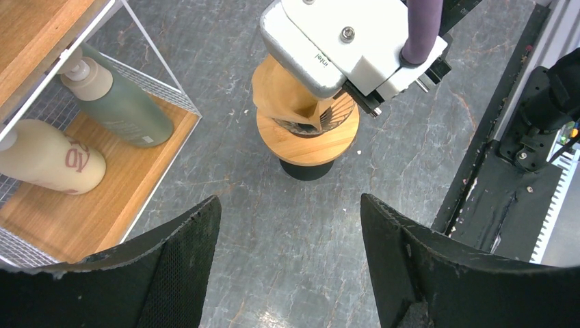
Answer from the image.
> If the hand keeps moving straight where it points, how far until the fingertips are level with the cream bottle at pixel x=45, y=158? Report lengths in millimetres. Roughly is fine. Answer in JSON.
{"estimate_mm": 155}
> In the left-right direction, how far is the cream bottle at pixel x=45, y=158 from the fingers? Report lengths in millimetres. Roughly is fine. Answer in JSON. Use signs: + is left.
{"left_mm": 304}
